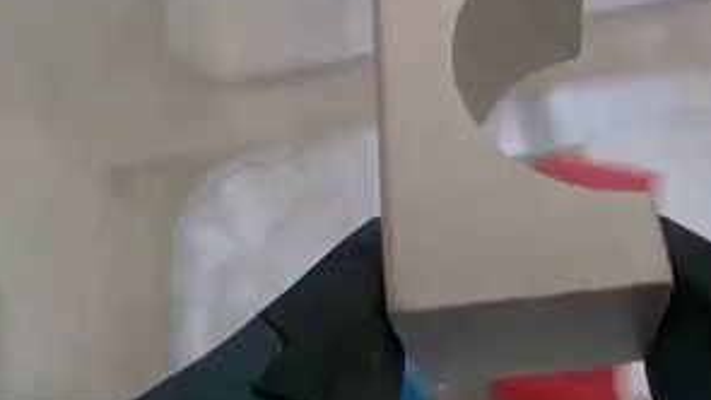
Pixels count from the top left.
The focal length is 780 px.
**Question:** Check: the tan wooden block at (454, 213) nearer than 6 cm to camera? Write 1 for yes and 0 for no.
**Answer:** 0

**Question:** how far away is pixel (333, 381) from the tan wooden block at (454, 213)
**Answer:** 2.7 cm

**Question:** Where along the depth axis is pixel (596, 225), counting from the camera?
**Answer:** 8.4 cm

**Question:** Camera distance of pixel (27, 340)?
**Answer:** 23.6 cm

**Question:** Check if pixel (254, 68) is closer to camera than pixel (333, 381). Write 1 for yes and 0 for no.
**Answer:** 0

